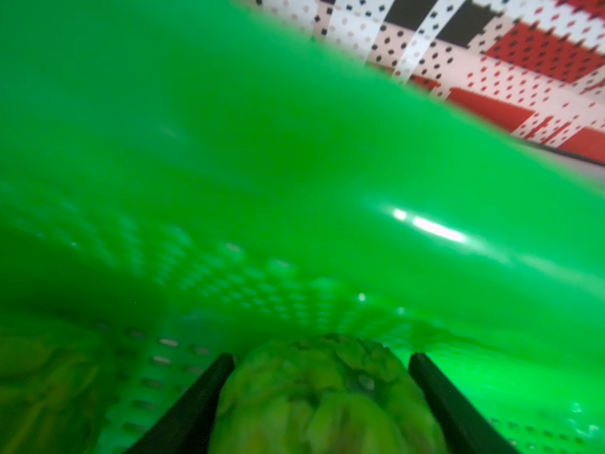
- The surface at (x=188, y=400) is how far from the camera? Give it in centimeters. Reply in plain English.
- From the lens, the surface at (x=188, y=400) is about 7.4 centimeters away.
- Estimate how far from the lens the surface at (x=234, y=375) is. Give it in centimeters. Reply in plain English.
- The estimated depth of the surface at (x=234, y=375) from the camera is 7.5 centimeters.
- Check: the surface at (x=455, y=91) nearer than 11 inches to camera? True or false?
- True.
